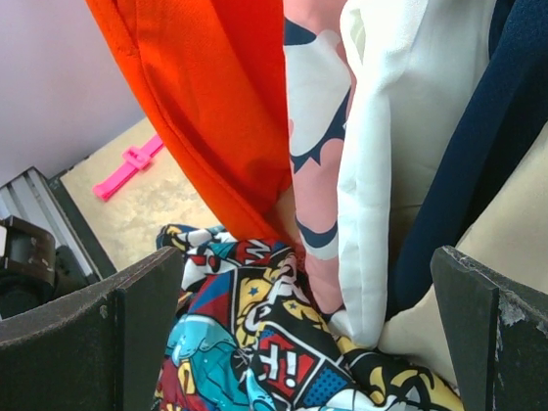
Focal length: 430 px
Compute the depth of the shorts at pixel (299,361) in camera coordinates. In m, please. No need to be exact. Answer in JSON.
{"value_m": 0.31}
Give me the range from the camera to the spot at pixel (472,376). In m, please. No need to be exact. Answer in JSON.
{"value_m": 0.11}
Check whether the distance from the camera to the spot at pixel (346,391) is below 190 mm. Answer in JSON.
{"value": false}
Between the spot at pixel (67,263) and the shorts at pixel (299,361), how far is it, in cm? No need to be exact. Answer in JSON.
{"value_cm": 40}
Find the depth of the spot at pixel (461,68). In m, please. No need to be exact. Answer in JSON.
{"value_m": 0.16}
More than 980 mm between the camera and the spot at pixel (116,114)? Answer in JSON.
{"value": false}
